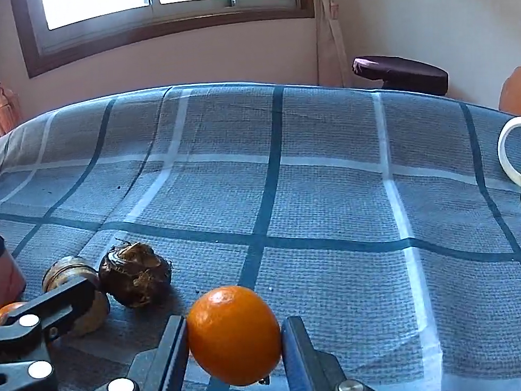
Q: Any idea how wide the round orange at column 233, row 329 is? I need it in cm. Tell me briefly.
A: About 3.3 cm.
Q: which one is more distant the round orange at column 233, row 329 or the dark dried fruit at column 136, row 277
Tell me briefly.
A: It's the dark dried fruit.
